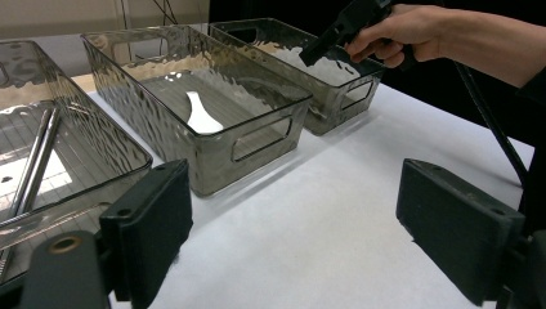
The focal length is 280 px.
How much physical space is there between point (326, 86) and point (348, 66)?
16.1 centimetres

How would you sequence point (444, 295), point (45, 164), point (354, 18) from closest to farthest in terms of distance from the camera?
point (444, 295) → point (45, 164) → point (354, 18)

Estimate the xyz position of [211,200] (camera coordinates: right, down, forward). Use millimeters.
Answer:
(-60, 44, 273)

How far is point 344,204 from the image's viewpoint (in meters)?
0.298

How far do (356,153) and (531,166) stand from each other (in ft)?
0.925

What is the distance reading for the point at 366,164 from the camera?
1.179 feet

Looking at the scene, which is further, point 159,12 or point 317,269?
point 159,12

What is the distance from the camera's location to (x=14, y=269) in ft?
0.632

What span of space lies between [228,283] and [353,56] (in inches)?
12.40

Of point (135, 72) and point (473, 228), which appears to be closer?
point (473, 228)

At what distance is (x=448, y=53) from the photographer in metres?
0.322

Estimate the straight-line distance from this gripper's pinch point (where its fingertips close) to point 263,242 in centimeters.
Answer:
15.1

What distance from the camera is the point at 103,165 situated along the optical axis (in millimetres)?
280

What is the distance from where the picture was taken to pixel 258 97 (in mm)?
383

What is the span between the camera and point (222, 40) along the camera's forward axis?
0.449 m

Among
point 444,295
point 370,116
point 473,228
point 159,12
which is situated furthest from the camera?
point 159,12

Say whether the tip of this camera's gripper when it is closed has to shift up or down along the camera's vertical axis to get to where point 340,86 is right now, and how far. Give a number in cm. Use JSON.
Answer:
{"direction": "up", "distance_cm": 9.3}

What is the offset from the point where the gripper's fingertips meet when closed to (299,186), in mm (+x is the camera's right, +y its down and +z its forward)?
(19, 27, 195)

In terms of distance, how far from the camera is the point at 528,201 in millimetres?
348

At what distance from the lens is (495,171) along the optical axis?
0.395 metres

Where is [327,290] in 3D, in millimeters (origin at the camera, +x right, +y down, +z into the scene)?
(43, 108, 221)

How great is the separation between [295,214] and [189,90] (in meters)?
0.266

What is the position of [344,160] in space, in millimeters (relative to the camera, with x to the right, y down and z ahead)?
(91, 7, 358)

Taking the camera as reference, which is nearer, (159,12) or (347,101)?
(347,101)

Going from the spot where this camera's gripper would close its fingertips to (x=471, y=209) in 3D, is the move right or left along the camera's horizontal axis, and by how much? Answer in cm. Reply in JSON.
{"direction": "right", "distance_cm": 4.1}

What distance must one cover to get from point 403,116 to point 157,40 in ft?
1.369

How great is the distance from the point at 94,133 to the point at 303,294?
0.793 feet
